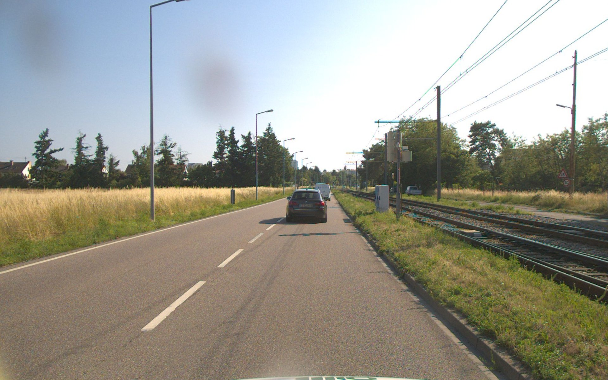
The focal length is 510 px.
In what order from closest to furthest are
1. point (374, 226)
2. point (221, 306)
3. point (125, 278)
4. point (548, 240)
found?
point (221, 306) → point (125, 278) → point (548, 240) → point (374, 226)

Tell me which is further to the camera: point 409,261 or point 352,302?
point 409,261

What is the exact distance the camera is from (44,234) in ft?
46.1

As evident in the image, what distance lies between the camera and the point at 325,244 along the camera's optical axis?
14.4 m

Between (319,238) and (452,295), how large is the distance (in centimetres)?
962

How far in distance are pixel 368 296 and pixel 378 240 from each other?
23.4ft

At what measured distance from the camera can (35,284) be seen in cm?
795

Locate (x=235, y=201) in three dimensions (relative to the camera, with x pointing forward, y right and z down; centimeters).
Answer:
(4146, -597, 115)

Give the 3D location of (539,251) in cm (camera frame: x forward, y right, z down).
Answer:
(1342, 604, 162)

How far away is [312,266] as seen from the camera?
10347 mm

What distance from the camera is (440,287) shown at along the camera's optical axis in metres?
7.15

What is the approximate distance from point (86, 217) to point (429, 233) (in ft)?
35.9

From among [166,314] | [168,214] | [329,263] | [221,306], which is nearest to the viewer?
[166,314]

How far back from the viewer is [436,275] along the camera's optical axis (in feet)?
25.4

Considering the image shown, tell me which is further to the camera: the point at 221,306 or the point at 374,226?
the point at 374,226

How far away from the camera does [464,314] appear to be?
234 inches

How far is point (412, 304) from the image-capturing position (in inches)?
274

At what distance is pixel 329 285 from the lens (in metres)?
8.38

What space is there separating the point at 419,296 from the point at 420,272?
0.96 meters

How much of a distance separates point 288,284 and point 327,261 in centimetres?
293

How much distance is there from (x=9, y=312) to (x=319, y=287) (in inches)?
169

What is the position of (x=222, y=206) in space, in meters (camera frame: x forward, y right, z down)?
(34.55, -5.84, 1.27)

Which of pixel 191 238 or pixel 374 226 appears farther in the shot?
pixel 374 226
